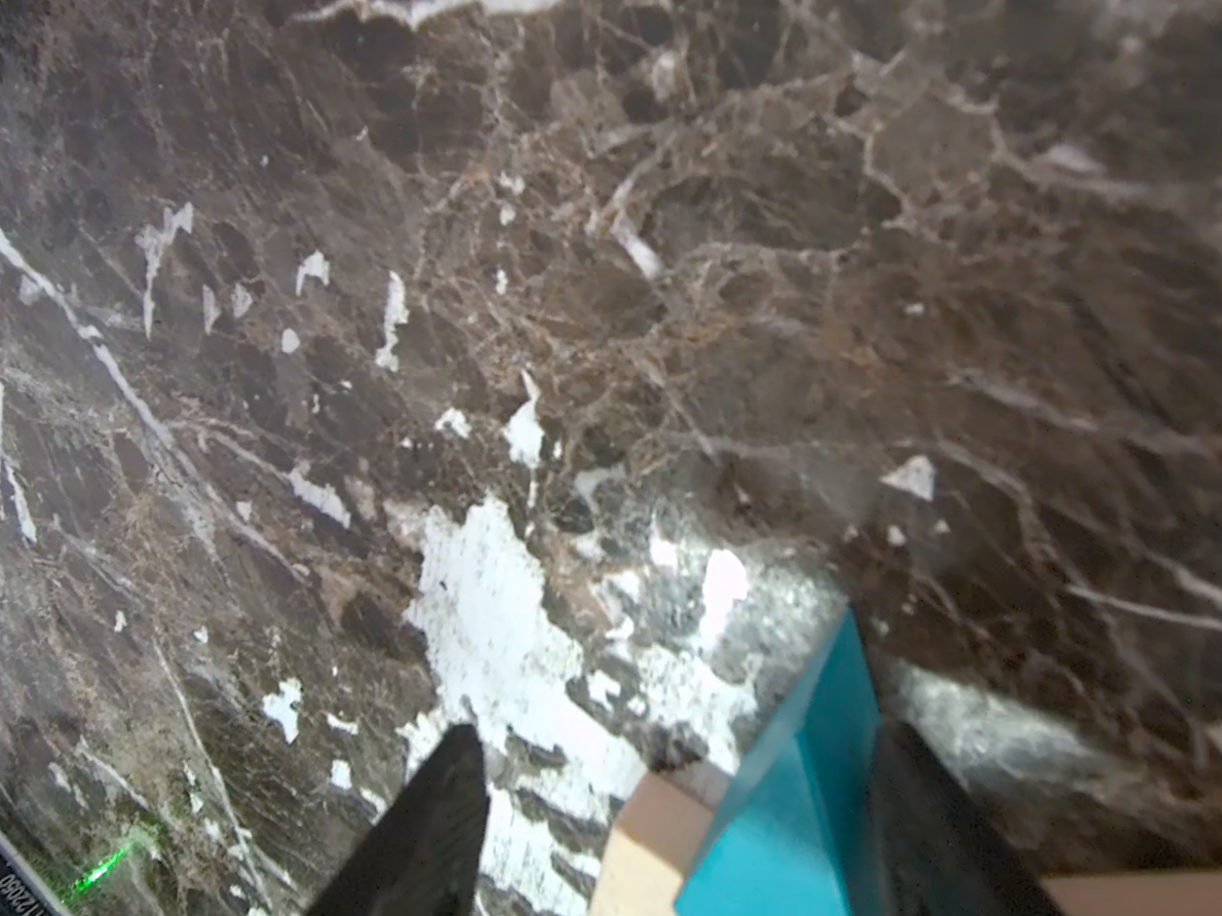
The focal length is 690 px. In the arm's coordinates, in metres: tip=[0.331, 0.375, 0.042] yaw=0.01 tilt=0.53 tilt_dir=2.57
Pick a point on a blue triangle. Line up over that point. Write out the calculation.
Blue triangle: pixel (793, 822)
Going straight down, the gripper lands at: (754, 651)
Offset right in the image ≈ 0.016 m
Offset up in the image ≈ -0.003 m
Image right, in the arm's axes = (cos(yaw), sin(yaw)) = (cos(0.01), sin(0.01)) = (1.000, 0.010)
Image up, in the arm's axes = (-sin(yaw), cos(yaw)) = (-0.010, 1.000)
Move = offset right * image right + offset up * image up = 0.016 * (1.000, 0.010) + (-0.003) * (-0.010, 1.000) = (0.016, -0.003) m
Goal = tip + move = (0.331, 0.375) + (0.016, -0.003) = (0.347, 0.372) m
Distance to move = sqrt(0.016^2 + (-0.003)^2) = 0.016 m
Lined up to begin with (within 0.02 m)? 0.016 < 0.02, so yes
